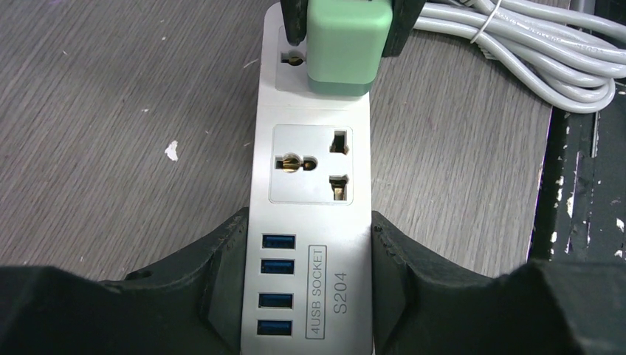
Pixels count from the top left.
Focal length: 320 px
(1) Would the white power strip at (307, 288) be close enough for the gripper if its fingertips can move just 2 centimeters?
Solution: no
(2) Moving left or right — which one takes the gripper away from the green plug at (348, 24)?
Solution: left
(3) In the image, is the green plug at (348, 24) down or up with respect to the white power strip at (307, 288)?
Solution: up
